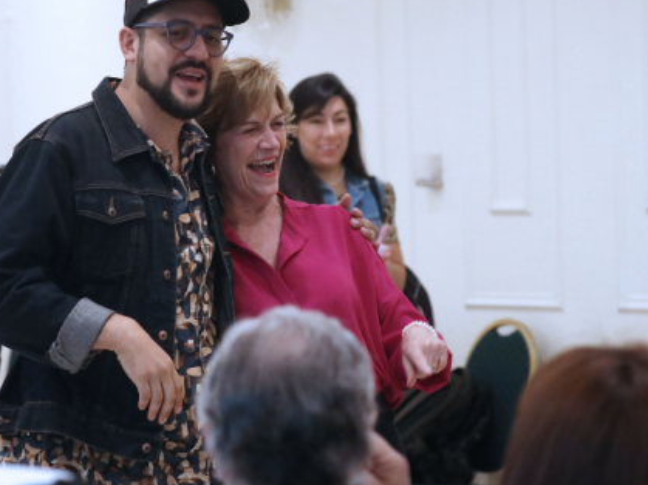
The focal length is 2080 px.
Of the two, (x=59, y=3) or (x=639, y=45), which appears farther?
(x=59, y=3)

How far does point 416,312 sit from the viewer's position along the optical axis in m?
4.48

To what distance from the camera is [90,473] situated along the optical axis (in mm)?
3793

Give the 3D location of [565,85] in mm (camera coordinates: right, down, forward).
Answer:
(959, -624, 8277)

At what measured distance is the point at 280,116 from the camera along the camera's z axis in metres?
4.38

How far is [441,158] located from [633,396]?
6.97 meters

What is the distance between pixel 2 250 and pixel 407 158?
564 centimetres

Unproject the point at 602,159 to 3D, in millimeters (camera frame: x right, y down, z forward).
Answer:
(1084, -322, 8113)

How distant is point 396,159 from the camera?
922cm

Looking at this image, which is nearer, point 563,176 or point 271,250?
point 271,250

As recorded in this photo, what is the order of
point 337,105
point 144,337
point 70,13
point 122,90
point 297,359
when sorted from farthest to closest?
point 70,13 > point 337,105 > point 122,90 > point 144,337 > point 297,359

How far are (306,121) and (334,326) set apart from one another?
4.55m

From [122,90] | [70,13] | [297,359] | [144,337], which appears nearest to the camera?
[297,359]

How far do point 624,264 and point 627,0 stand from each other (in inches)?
39.7

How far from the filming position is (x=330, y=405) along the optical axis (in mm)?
2382

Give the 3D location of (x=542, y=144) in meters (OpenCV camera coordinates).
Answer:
(0.88, -0.40, 8.43)

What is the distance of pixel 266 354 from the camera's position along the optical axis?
243cm

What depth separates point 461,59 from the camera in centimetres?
879

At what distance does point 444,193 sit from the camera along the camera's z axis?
900 cm

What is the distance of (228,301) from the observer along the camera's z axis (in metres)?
4.05

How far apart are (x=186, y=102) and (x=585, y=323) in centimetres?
452

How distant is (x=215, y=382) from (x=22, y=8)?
734 cm
